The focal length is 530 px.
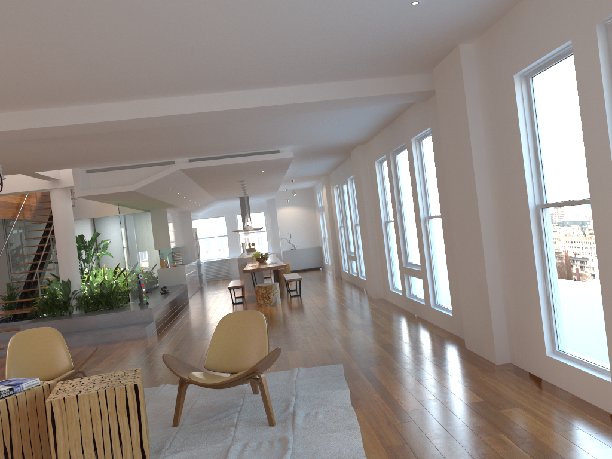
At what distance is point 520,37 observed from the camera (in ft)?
12.6

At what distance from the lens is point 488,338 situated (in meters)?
4.71

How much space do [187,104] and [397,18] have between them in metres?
2.30

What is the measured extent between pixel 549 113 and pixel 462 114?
1003 millimetres

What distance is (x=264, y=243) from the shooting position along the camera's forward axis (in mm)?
18390

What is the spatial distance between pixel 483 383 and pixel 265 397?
171 centimetres

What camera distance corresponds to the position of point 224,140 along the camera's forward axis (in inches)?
288

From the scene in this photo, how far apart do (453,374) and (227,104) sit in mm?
3268

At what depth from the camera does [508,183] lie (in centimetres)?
426

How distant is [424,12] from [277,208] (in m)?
14.2

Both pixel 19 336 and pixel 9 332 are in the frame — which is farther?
pixel 9 332

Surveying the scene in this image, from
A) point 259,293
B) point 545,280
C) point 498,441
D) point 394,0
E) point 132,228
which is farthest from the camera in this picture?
point 132,228

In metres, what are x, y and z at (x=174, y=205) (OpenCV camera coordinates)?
(-3.09, -0.55, 12.44)

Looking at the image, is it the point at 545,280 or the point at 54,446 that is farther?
the point at 545,280

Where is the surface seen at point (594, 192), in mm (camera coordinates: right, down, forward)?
(1748, -226, 3212)

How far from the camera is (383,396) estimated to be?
13.5ft

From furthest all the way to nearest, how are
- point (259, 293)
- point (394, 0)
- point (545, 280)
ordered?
point (259, 293), point (545, 280), point (394, 0)

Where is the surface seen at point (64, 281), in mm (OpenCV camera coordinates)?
(-4101, 887, 8991)

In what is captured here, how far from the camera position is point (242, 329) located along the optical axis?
14.5ft

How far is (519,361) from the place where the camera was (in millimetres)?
4441

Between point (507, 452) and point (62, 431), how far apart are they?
261cm

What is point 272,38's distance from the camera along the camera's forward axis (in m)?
3.94
